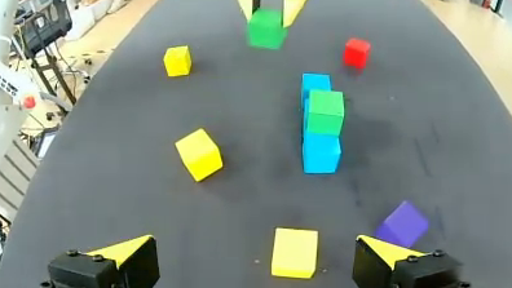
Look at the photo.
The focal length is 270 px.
If the yellow cube seen at (198,150) were picked up and set down at the green cube seen at (325,115), it would have traveled across the image to the right.
In terms of distance from the viewer, the red cube seen at (356,53) is, compared with the green cube seen at (325,115), farther.
Horizontal move in the image needed to bring the purple cube seen at (405,225) to the yellow cube seen at (198,150): left.
direction to move the red cube seen at (356,53) to reach the yellow cube seen at (198,150), left or right: left
the purple cube seen at (405,225) is the destination; in depth from the camera, the red cube seen at (356,53) goes closer
For the purple cube seen at (405,225) versus the yellow cube seen at (198,150) in the camera frame, the vertical direction is down.
Along the camera's depth axis, the yellow cube seen at (198,150) relative to the red cube seen at (356,53) is closer.
